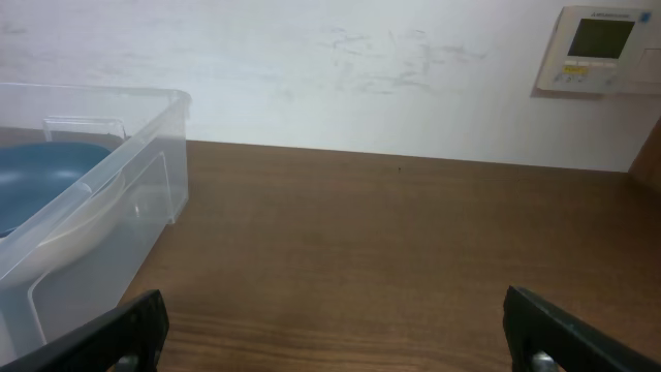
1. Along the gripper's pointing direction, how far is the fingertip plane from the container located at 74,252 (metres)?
~0.111 m.
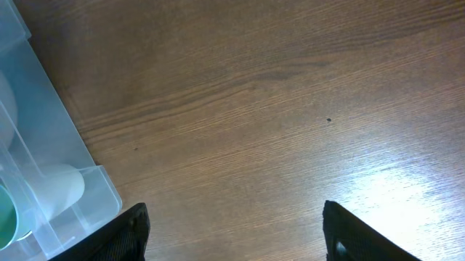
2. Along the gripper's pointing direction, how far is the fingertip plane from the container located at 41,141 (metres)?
~0.228 m.
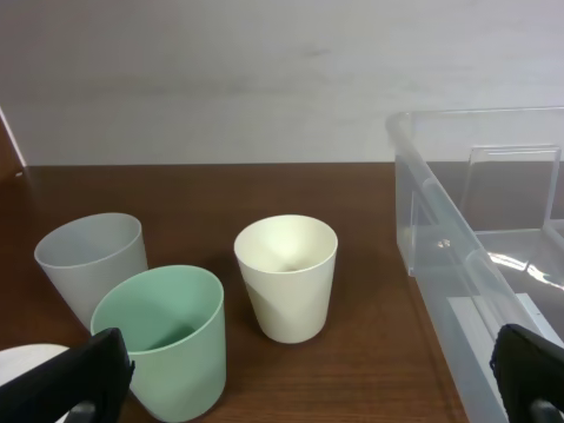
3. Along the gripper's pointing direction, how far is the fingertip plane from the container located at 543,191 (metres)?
~0.314 m.
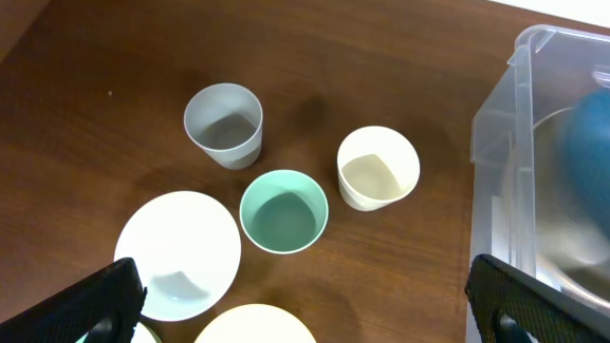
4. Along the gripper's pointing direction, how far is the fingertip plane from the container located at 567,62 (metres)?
~0.272 m.
